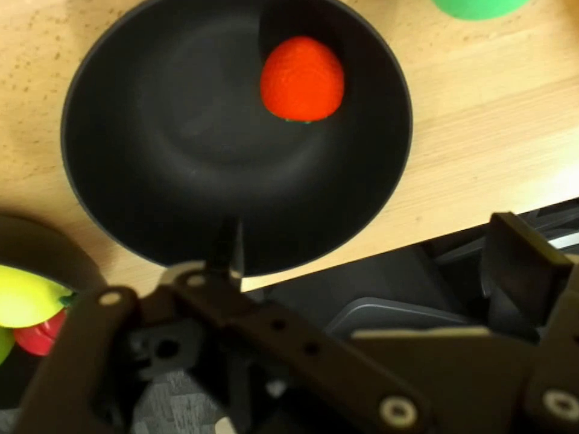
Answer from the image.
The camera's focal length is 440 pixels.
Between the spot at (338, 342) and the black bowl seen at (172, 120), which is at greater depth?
Farther: the black bowl seen at (172, 120)
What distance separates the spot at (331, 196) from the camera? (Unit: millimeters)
I'd say 278 millimeters.
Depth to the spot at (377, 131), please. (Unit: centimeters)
Roughly 24.7 centimeters from the viewpoint.
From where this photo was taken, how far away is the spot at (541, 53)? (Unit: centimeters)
I'd say 27.8 centimeters.
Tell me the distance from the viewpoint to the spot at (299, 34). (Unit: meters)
The spot at (299, 34) sits about 0.240 meters away.
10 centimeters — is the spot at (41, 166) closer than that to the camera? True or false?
false
